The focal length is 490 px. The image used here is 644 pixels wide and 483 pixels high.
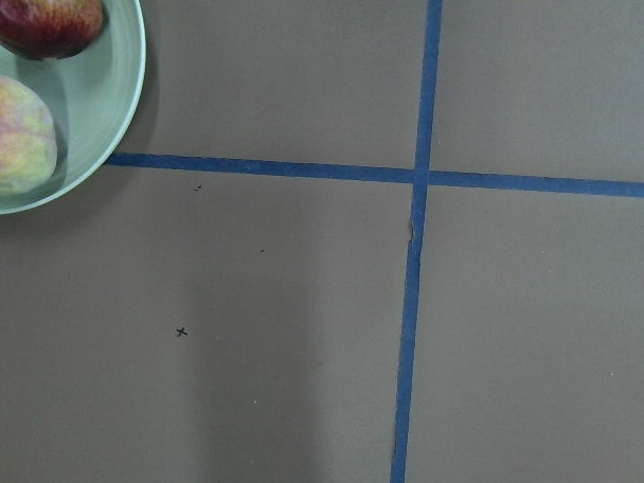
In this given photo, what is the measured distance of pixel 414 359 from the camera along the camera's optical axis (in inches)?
15.05

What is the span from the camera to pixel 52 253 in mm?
395

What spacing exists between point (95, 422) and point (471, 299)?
1.050 ft

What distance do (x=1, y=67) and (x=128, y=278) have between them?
191 mm

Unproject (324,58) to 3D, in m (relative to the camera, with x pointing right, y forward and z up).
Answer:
(0.002, 0.377, 0.141)

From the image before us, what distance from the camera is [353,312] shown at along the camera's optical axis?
0.38 metres

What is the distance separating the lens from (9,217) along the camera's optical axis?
395 millimetres

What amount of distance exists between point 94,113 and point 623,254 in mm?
420

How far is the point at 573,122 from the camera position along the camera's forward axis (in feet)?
1.20

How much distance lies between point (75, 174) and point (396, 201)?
245 millimetres

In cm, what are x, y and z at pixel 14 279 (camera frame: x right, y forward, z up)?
(-25.0, 39.8, -3.1)

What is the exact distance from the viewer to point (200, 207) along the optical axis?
0.39 meters

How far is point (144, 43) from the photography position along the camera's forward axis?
364 millimetres

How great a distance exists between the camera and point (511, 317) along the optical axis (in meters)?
0.38

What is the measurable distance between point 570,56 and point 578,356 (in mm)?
228

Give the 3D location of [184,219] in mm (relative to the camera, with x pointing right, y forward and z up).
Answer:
(-108, 387, 17)

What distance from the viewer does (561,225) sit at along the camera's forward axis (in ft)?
1.21

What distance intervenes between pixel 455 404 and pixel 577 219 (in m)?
0.17
